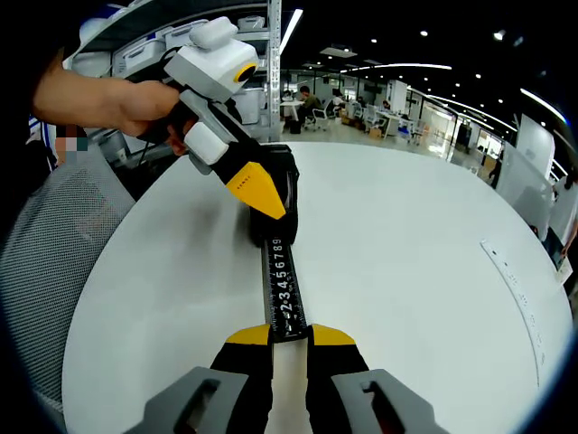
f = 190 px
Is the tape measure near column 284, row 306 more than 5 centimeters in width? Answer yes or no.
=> no
